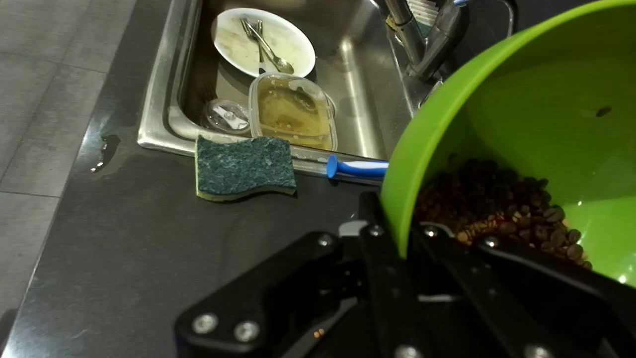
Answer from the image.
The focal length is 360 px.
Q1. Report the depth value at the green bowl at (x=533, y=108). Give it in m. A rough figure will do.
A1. 0.21 meters

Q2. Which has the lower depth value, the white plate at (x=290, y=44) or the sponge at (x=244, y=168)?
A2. The sponge

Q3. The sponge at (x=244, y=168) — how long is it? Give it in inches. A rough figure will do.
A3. 4 inches

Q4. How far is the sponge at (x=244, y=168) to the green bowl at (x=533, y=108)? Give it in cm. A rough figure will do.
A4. 28 centimeters

